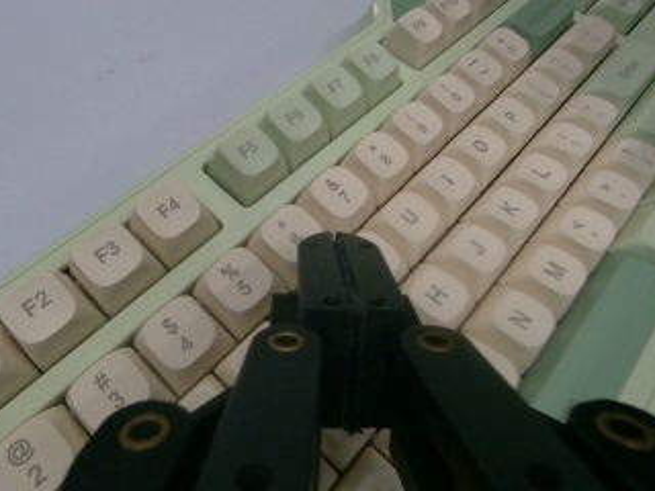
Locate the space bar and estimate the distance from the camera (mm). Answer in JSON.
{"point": [600, 316], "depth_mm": 120}

